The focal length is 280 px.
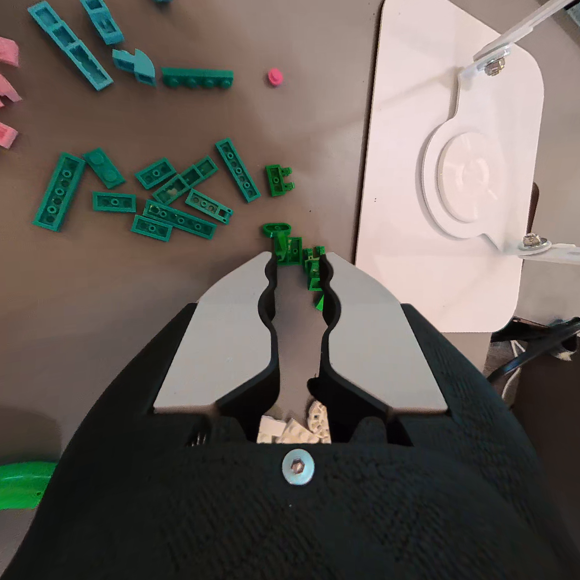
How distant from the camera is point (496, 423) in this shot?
0.199 ft

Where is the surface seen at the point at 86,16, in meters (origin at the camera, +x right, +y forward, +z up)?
(-0.086, 0.115, 0.117)

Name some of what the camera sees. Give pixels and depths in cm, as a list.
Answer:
- tabletop (76, 301): 12.9 cm
- single pink stud (274, 77): 14.0 cm

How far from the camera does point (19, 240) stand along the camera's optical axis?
11.9cm

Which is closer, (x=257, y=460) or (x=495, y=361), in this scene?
(x=257, y=460)

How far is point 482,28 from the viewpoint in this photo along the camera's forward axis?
18.4cm

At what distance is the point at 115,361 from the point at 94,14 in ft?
0.482

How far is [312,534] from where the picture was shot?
4.5cm

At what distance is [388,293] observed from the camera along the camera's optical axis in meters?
0.098

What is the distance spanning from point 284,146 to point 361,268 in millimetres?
86

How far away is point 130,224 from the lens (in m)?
0.132

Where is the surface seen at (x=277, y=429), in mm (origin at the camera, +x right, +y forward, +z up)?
(-7, 166, -79)

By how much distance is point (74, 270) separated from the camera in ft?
0.416

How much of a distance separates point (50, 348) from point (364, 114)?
8.10 inches

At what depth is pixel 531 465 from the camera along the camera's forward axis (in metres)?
0.054

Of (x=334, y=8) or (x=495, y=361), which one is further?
(x=495, y=361)

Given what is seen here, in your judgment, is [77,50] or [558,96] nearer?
[77,50]

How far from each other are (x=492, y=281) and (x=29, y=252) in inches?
11.45
